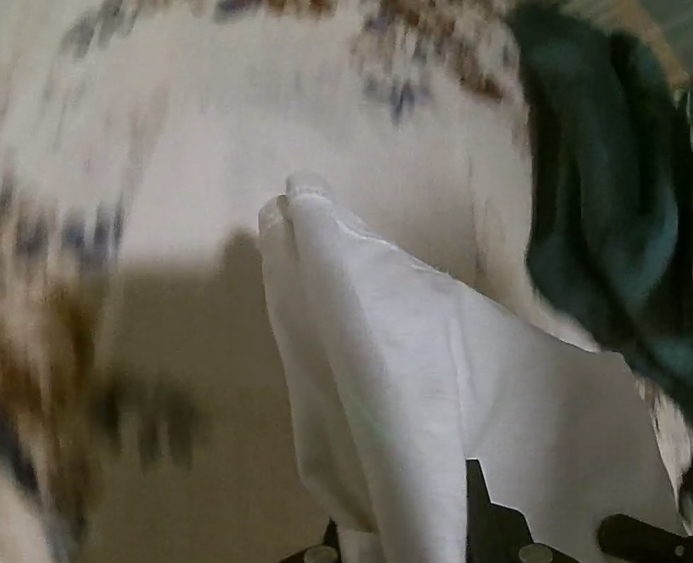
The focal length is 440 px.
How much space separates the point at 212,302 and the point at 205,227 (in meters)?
0.064

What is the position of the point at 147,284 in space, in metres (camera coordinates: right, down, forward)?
(-0.152, -0.003, 0.308)

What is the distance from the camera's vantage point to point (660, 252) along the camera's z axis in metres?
0.500

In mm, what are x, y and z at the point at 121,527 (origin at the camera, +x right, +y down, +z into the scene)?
(-163, 156, 235)

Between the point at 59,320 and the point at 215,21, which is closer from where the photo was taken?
the point at 59,320

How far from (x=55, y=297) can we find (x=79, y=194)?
0.086 meters

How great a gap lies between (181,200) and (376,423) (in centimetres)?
30.9

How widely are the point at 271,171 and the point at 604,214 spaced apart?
0.458m

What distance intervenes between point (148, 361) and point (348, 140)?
0.321m

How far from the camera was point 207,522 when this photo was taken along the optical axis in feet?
0.872

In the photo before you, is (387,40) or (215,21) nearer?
(215,21)

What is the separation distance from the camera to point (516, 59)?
2.989 feet

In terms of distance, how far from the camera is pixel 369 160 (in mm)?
488

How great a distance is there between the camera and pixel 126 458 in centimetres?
25.7

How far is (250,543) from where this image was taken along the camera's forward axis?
0.272 metres

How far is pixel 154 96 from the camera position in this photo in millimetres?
364

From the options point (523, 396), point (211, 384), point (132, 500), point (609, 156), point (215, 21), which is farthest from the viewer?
point (609, 156)

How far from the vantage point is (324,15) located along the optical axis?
0.550 meters

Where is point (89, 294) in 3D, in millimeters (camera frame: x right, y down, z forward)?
(-190, 1, 280)

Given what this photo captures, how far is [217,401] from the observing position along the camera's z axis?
30.8cm

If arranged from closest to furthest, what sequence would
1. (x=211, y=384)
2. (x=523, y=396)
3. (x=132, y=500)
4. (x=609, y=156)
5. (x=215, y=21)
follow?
(x=523, y=396) → (x=132, y=500) → (x=211, y=384) → (x=215, y=21) → (x=609, y=156)

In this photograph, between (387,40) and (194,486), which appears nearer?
(194,486)

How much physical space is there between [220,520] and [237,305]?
6.53 inches
